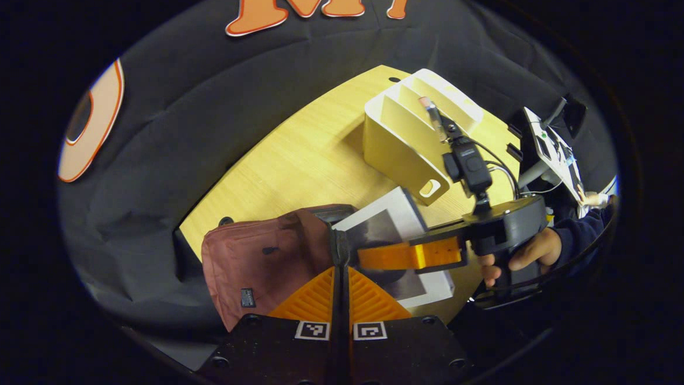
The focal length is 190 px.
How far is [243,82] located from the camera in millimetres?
304

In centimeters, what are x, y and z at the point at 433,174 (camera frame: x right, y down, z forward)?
(18.8, -4.2, 35.0)

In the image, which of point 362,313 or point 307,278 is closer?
point 362,313

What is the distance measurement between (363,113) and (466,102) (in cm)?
36.5

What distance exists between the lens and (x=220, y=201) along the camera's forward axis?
1.625 feet

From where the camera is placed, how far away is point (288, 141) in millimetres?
572

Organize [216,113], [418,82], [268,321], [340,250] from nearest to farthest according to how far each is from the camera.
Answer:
1. [268,321]
2. [340,250]
3. [216,113]
4. [418,82]

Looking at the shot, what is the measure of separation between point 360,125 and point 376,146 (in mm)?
213

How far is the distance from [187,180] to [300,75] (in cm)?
45.5

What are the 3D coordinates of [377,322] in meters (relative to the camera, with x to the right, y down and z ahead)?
(0.017, 0.067, 0.065)

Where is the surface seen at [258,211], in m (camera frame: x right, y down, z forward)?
(-0.233, 0.058, 0.482)

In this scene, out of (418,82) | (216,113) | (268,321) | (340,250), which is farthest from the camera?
(418,82)

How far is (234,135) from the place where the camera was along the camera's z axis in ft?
1.396

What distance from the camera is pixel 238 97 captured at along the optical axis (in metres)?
0.332

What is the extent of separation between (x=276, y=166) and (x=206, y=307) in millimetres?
559

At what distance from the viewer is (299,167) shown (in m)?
0.531

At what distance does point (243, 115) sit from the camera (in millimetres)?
396

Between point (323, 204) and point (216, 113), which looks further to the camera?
point (323, 204)

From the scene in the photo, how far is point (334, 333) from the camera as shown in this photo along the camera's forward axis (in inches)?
2.46

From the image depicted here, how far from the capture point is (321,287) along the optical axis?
107 millimetres

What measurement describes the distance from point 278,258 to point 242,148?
0.389 m

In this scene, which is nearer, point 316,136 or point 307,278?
point 307,278

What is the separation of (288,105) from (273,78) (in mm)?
162
